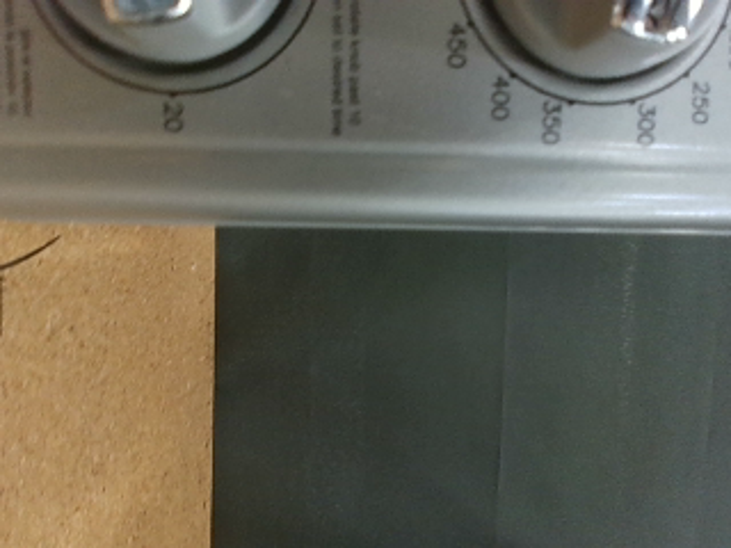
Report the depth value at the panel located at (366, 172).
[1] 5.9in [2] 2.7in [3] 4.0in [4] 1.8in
[3] 4.0in
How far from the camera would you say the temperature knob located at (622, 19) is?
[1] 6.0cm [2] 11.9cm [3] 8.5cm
[3] 8.5cm
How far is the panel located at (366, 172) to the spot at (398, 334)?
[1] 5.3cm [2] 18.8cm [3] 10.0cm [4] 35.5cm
[4] 35.5cm
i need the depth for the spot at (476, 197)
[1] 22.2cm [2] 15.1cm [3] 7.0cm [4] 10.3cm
[4] 10.3cm
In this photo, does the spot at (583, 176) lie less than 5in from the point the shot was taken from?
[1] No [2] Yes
[2] Yes
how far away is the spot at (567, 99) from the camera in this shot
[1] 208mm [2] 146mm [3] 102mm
[3] 102mm
